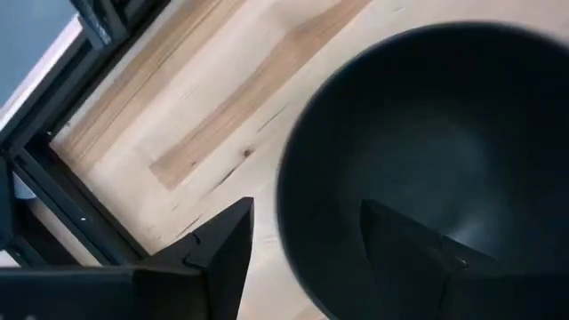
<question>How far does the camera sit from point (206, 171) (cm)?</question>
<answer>Maybe 21 cm.</answer>
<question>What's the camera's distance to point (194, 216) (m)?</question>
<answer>I'd say 0.22 m.</answer>
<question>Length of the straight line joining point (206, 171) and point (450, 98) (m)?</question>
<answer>Around 0.16 m.</answer>
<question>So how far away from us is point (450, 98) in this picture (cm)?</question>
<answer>It's about 16 cm away.</answer>
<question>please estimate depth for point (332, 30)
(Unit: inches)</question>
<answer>Roughly 7 in from the viewpoint.</answer>
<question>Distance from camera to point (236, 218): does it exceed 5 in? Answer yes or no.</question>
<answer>No</answer>
